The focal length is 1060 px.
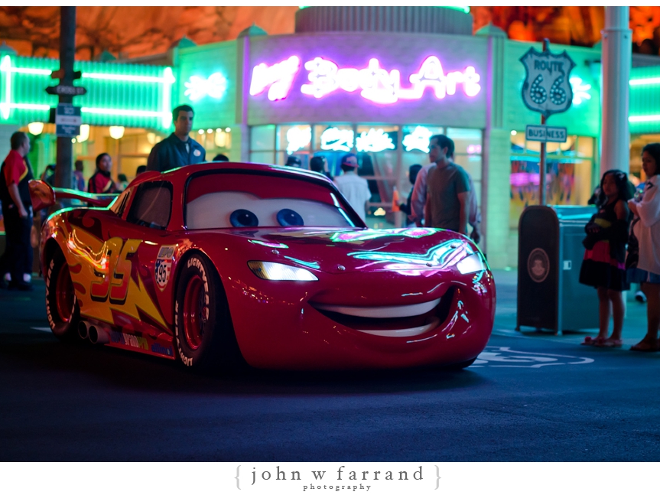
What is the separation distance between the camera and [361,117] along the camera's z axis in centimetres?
2311

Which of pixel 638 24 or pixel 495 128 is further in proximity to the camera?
pixel 638 24

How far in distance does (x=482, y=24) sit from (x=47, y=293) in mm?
43151

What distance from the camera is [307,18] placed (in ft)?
80.9

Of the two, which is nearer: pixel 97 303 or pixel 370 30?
pixel 97 303

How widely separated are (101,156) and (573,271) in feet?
24.6

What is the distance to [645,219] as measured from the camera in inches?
319

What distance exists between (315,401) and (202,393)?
0.62 metres

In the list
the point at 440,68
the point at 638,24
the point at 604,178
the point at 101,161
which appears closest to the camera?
the point at 604,178

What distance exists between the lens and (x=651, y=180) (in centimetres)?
811

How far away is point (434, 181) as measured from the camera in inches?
389

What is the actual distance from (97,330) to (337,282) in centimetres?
231

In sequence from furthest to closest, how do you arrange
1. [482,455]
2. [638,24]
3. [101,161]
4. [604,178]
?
[638,24] → [101,161] → [604,178] → [482,455]

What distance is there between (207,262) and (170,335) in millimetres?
673

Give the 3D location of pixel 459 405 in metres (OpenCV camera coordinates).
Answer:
(0.66, 0.81, 5.39)

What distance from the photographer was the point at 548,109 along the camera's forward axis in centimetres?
1229

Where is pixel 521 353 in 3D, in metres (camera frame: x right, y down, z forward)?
(1.44, 0.80, 7.94)

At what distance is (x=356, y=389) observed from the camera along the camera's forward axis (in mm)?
5858

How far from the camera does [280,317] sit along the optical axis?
5.72 meters

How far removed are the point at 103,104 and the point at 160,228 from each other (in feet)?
65.5

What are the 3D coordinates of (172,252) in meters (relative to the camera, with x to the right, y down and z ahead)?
(-0.94, 0.03, 6.32)

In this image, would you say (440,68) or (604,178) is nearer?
(604,178)

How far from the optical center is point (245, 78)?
2439 centimetres
